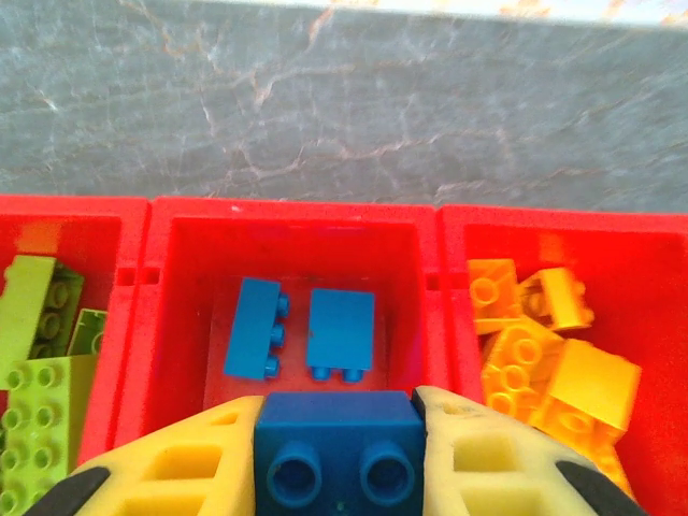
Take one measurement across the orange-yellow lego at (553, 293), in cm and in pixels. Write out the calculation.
Real size ≈ 3.2 cm
Endpoints: (549, 269), (561, 329)
Size in pixels = √((561 − 549)² + (329 − 269)²) = 61 px
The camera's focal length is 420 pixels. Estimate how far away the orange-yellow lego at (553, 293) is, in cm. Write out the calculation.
Depth = focal length × real size ÷ size in pixels = 420 × 3.2 ÷ 61 = 22.0 cm
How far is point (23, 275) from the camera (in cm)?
20.4
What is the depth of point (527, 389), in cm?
20.8
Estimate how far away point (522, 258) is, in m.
0.21
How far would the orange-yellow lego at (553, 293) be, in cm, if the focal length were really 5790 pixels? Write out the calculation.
Depth = focal length × real size ÷ size in pixels = 5790 × 3.2 ÷ 61 = 303.7 cm
